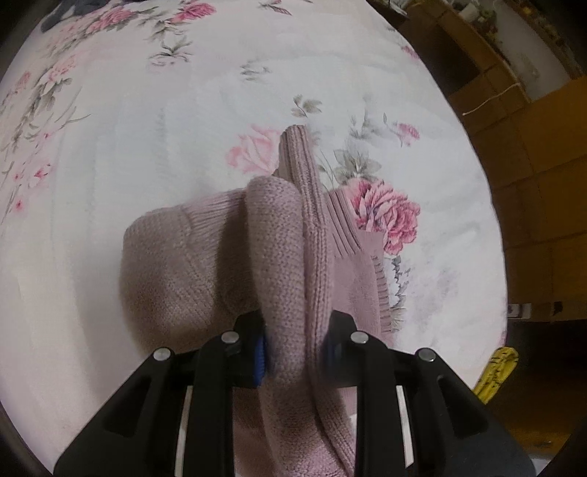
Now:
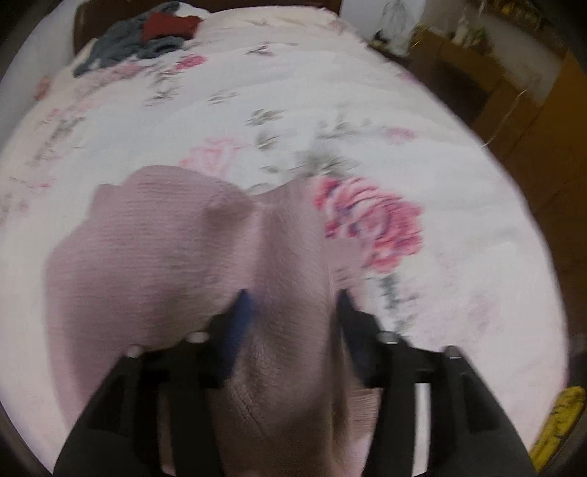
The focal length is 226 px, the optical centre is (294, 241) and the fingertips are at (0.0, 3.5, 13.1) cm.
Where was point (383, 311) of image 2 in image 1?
[394, 280]
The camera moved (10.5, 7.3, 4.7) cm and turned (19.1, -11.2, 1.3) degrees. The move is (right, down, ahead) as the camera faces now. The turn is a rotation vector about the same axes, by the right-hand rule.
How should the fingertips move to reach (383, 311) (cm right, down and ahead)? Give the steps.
Match in image 1: (394, 280)
Lens distortion: too large to triangulate
Estimated depth ≈ 15.6 cm
Right of the camera ≈ 6.7 cm
Down from the camera ≈ 5.3 cm
Offset = (right, down, depth) - fingertips = (6.7, 5.3, 15.6) - (0.0, 3.5, 13.1) = (6.7, 1.8, 2.5) cm
Between the fingers? no
